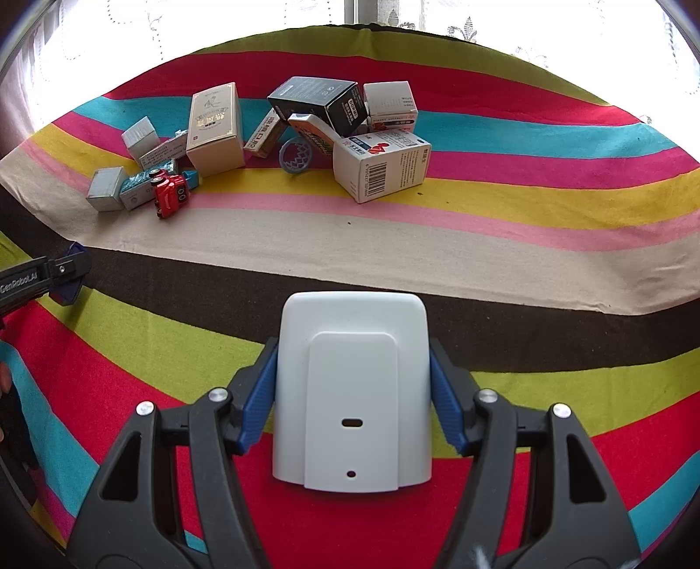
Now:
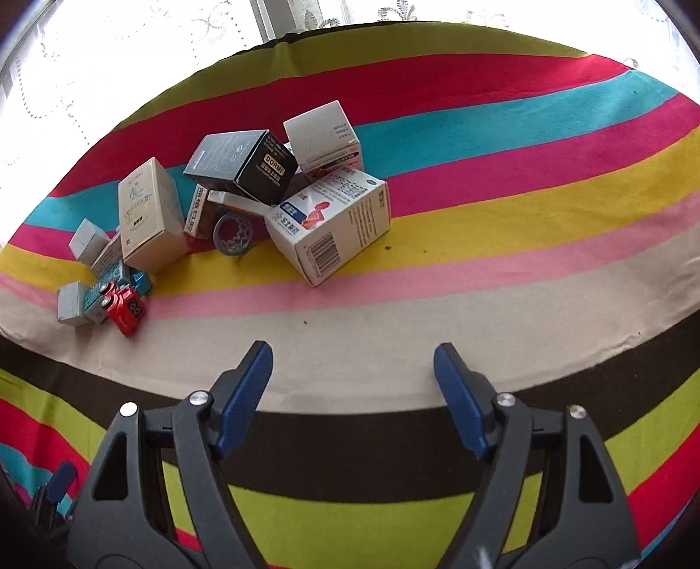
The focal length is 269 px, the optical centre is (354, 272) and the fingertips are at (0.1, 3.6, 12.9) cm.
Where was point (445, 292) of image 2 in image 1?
[460, 229]
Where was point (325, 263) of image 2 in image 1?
[374, 186]
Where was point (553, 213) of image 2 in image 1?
[549, 205]
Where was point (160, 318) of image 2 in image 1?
[204, 207]
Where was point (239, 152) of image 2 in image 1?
[331, 90]
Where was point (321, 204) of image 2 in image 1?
[382, 143]
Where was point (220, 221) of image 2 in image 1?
[288, 143]
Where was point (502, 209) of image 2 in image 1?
[510, 192]
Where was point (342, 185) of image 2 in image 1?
[399, 137]
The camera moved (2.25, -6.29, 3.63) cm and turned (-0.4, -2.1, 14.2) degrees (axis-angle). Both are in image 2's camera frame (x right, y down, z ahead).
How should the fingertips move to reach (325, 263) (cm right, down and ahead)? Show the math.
Match in image 1: (374, 186)
Lens distortion: small
Without the rotation = (374, 186) rotated by (0.4, 2.1, -14.2) degrees = (362, 180)
Shift in y = 180 - 263 = -83 px
Pixels from centre = 180 - 272 = -92 px
Depth = (focal length * move down - pixels from centre * move ahead) / shift = (269 * (-6.29) - (-92) * 3.63) / (-83) = (-1692.01 - (-333.96)) / (-83) = -1358.05 / (-83) = 16.4 cm
Right of the camera = (x - centre x) * depth / focal length = (325 - 354) * 16.4 / 269 = -1.8 cm
Down from the camera = (y - centre y) * depth / focal length = (263 - 272) * 16.4 / 269 = -0.5 cm
Offset = (right, down, depth) - fingertips = (-1.8, -0.5, 16.4) - (0.1, 3.6, 12.9) = (-1.9, -4.1, 3.5) cm
Between the fingers? no
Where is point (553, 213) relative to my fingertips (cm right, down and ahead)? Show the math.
Match in image 1: (549, 205)
Lens distortion: too large to triangulate
Depth by eye: about 14.7 cm
Right of the camera: about 14.0 cm
Down from the camera: about -4.1 cm
Offset = (right, down, depth) - fingertips = (14.0, -4.1, 14.7) - (0.1, 3.6, 12.9) = (13.9, -7.7, 1.8) cm
Between the fingers? no
